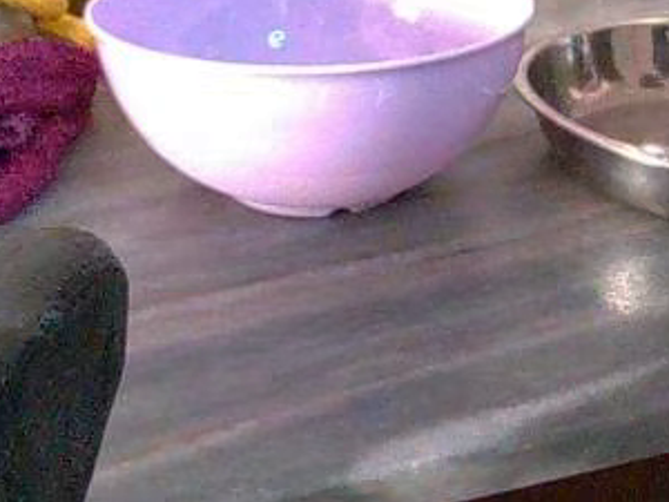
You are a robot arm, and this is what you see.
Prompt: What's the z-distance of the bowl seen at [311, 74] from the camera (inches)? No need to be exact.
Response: 9

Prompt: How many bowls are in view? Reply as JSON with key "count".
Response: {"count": 2}

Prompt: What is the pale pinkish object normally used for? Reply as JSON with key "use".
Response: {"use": "holding or mixing food"}

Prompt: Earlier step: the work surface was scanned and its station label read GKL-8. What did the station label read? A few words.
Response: It read GKL-8.

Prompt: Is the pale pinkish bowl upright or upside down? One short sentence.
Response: The pale pinkish bowl is upright.

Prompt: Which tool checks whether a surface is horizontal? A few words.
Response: A spirit level

